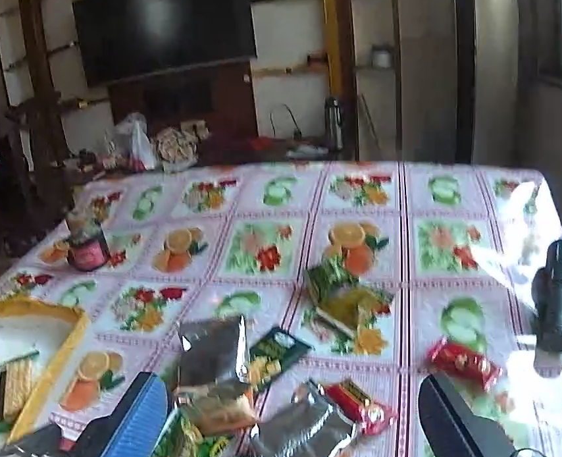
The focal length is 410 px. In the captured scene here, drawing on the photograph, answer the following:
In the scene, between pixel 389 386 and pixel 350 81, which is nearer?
pixel 389 386

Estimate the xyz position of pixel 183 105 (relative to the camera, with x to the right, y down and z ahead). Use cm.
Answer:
(-64.0, -82.4, 255.5)

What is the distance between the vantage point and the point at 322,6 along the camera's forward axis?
211.9cm

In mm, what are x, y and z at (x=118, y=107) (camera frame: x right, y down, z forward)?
(-1140, -876, 2625)

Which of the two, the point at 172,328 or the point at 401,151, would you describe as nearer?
the point at 172,328

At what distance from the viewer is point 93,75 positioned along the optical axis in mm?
2449

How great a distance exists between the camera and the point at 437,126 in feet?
6.994

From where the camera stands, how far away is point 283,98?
2431mm

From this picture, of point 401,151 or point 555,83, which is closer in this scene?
point 555,83

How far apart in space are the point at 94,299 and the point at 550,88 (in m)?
1.962

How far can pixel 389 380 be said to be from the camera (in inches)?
12.97

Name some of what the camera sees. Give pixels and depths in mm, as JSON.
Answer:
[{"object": "black torch", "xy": [556, 294], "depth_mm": 348}, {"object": "red wrapper", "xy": [463, 362], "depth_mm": 313}]

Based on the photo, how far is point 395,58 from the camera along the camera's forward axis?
2066 mm

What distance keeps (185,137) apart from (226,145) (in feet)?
0.869

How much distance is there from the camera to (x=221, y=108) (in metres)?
2.538

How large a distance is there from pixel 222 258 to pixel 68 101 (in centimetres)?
279.6

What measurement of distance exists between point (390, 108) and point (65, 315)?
2174mm

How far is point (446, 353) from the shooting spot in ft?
1.073
